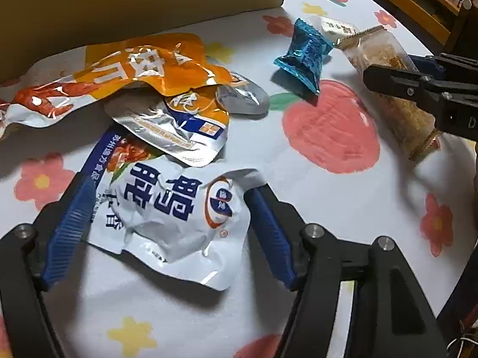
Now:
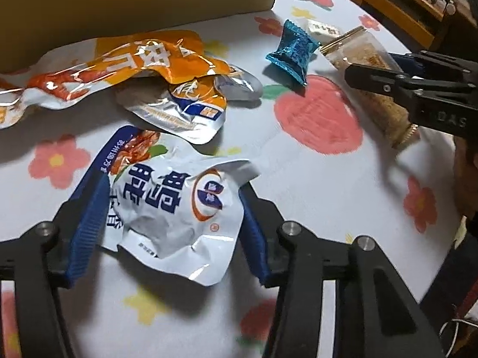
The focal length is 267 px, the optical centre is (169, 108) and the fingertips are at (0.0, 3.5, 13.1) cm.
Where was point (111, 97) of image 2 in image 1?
[99, 111]
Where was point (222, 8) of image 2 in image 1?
[227, 7]
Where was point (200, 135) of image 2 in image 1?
[199, 157]
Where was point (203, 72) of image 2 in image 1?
[201, 82]
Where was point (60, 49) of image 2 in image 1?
[48, 58]
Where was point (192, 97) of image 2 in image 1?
[190, 110]
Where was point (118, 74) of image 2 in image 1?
[107, 86]
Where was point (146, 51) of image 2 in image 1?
[138, 59]
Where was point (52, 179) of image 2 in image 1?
[37, 201]
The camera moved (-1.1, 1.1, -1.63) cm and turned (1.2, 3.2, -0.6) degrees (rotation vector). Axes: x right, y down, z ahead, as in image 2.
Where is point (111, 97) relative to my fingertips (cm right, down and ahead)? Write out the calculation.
In image 1: (99, 111)
Lens distortion: small
With the camera's turn undone = (99, 111) rotated by (-1.2, -3.2, 0.6) degrees = (83, 116)
Shift in x = 83 - 111 = -28 px
Pixels from centre = 83 - 169 = -86 px
Depth = (focal length * move right - pixels from centre * move ahead) / shift = (267 * (-1.1) - (-86) * (-1.63)) / (-28) = (-293.7 - 140.18) / (-28) = -433.88 / (-28) = 15.5 cm
Right of the camera = (x - centre x) * depth / focal length = (111 - 169) * 15.5 / 267 = -3.4 cm
Down from the camera = (y - centre y) * depth / focal length = (97 - 108) * 15.5 / 267 = -0.6 cm
Offset = (right, down, depth) - fingertips = (-3.4, -0.6, 15.5) - (0.0, 3.5, 13.1) = (-3.4, -4.1, 2.4) cm
Between the fingers? no
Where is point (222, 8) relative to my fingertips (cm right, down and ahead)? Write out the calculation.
In image 1: (227, 7)
Lens distortion: small
With the camera's turn undone = (227, 7) rotated by (-1.2, -3.2, 0.6) degrees = (212, 15)
Shift in x = 212 - 222 = -10 px
Pixels from centre = 212 - 169 = 43 px
Depth = (focal length * move right - pixels from centre * move ahead) / shift = (267 * (-1.1) - 43 * (-1.63)) / (-10) = (-293.7 - (-70.09)) / (-10) = -223.61 / (-10) = 22.4 cm
Right of the camera: about 4.8 cm
Down from the camera: about -9.0 cm
Offset = (right, down, depth) - fingertips = (4.8, -9.0, 22.4) - (0.0, 3.5, 13.1) = (4.8, -12.5, 9.3) cm
Between the fingers? no
